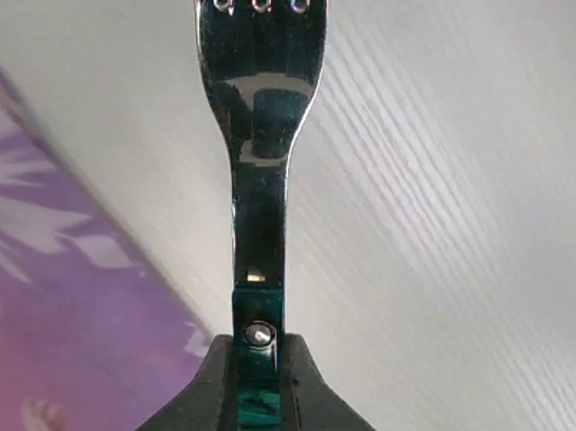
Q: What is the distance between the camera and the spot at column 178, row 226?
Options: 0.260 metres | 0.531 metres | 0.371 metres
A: 0.260 metres
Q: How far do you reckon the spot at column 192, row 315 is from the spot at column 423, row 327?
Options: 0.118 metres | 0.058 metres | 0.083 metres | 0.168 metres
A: 0.118 metres
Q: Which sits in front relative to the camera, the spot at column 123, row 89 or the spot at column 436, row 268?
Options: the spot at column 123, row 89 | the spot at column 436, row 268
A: the spot at column 123, row 89
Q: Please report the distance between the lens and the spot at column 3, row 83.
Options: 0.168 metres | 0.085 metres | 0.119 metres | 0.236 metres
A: 0.236 metres
